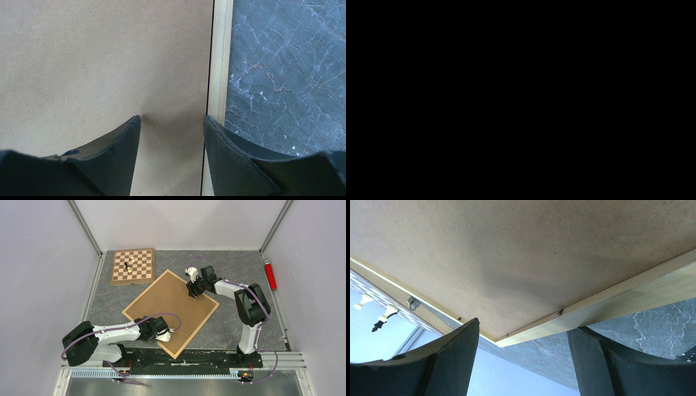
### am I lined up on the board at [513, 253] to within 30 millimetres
no

